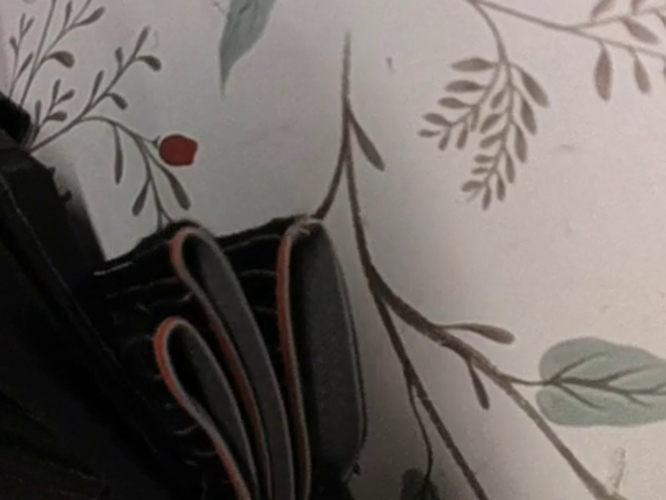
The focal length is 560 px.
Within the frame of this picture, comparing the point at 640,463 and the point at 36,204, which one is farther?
the point at 36,204

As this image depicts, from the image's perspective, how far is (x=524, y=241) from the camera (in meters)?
0.087

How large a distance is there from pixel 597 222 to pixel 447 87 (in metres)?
0.034

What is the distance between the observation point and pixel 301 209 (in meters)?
0.103

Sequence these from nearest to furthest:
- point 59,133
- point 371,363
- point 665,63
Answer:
1. point 665,63
2. point 371,363
3. point 59,133

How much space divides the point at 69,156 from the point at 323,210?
0.072 meters

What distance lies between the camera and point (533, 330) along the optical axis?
0.284 ft

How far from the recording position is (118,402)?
0.092m

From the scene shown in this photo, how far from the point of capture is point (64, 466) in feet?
0.309

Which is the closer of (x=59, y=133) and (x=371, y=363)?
(x=371, y=363)

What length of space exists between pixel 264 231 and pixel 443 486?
0.055m

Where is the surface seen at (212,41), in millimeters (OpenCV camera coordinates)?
(-25, -45, 112)

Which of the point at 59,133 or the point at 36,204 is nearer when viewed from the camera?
the point at 36,204

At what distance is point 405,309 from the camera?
0.313ft

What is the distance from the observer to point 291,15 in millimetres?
104

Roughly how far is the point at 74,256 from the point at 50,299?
1.5 cm

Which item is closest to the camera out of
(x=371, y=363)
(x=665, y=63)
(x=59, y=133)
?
(x=665, y=63)

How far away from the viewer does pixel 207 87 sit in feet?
0.367

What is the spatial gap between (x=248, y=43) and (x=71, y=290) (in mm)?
61

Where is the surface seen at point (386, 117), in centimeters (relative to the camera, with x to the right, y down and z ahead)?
(1.0, -2.3, 9.7)

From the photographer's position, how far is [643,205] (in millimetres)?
80

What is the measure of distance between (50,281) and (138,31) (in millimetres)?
65

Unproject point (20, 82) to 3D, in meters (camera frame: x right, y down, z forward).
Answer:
(-0.090, -0.048, 0.139)
